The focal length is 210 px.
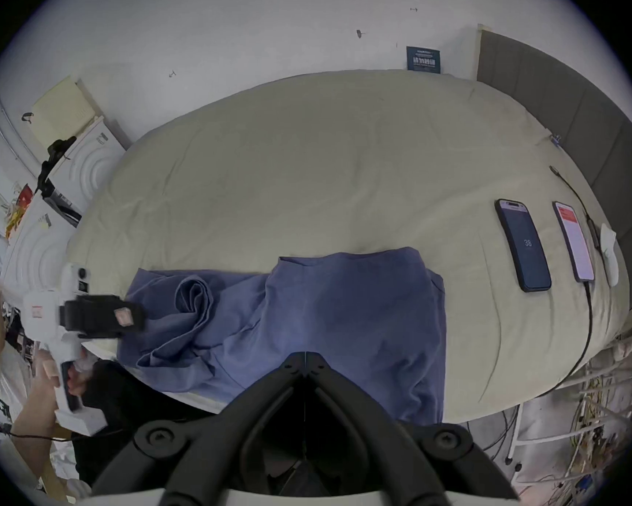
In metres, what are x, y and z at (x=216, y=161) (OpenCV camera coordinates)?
(-0.221, -0.209, 0.408)

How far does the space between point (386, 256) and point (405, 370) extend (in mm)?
110

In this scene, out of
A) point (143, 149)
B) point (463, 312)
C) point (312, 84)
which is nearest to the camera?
point (463, 312)

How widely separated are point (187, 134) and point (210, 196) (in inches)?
19.25

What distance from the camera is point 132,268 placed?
1.002 ft

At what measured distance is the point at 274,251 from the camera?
266 millimetres

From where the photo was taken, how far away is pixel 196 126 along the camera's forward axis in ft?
2.024

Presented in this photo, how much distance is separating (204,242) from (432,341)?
323mm

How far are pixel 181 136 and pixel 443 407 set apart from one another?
0.989m

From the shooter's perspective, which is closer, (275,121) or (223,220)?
(223,220)

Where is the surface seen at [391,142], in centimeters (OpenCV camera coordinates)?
(14.2, -20.6, 33.9)

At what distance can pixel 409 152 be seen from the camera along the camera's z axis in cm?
31.8

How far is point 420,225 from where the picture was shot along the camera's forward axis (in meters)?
0.249

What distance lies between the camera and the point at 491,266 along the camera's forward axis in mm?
207

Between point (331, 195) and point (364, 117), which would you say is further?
point (364, 117)

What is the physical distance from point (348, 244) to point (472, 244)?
0.169m

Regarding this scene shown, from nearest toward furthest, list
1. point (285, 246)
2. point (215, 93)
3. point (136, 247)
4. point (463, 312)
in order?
1. point (463, 312)
2. point (285, 246)
3. point (136, 247)
4. point (215, 93)

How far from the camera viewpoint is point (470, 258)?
21.7 cm

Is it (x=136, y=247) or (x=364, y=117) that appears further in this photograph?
(x=364, y=117)

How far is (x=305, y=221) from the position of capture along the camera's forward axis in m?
0.281

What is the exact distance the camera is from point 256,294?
21.8 cm

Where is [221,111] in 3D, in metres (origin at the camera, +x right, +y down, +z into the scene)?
(-0.365, -0.568, 0.648)

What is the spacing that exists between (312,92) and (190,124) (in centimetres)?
52.9
